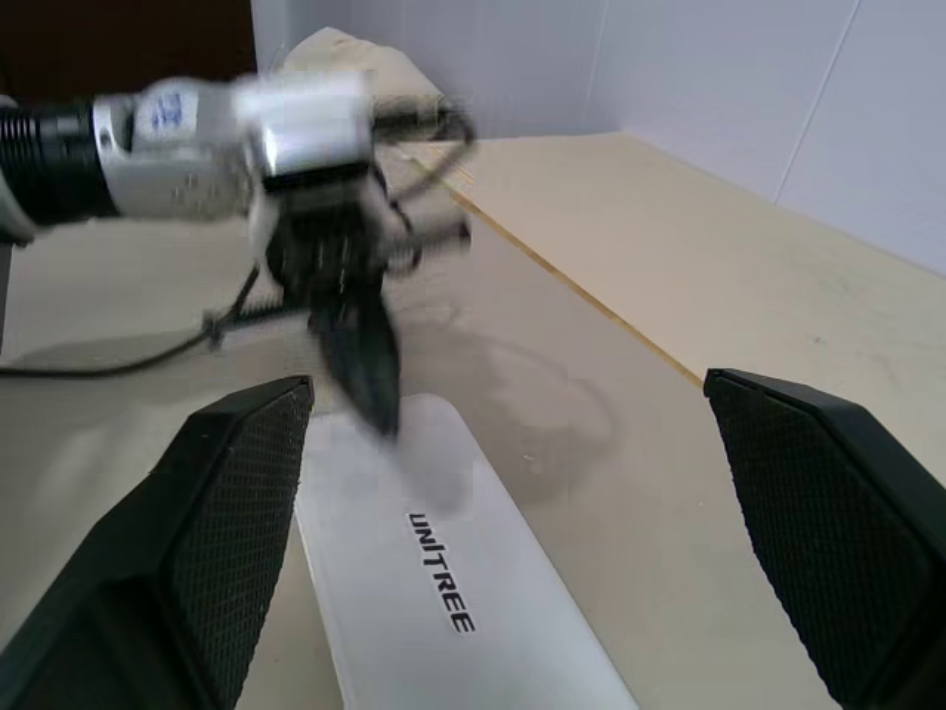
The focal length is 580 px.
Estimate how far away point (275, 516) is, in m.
0.083
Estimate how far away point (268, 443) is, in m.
0.081
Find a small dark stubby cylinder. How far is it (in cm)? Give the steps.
Position in the image: (50, 166)
Opposite edges: (45, 108), (63, 221)
Apparent size = sqrt((63 - 45)^2 + (221 - 108)^2) = 114 px
Physical size ≈ 5.3 cm
Depth = focal length * physical size / apparent size = 580 * 5.3 / 114 = 27.0 cm
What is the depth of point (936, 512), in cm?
6.1
